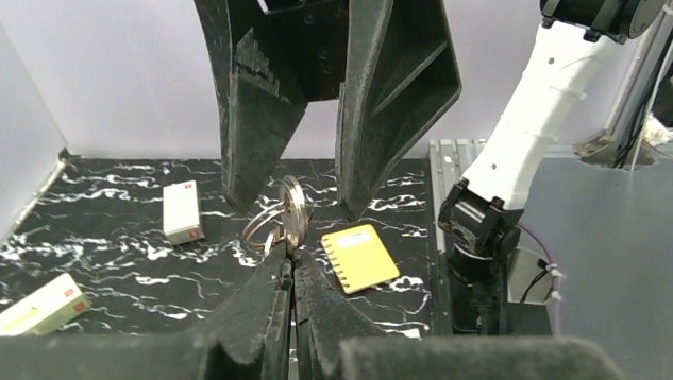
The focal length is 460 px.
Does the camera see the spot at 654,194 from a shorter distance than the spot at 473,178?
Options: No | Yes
No
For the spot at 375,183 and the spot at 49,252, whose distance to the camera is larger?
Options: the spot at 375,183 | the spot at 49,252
the spot at 49,252
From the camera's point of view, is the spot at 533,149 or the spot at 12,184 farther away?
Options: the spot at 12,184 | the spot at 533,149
the spot at 12,184
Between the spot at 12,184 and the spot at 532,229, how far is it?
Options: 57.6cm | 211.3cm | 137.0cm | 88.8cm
88.8cm
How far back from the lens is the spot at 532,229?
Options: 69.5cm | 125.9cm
69.5cm
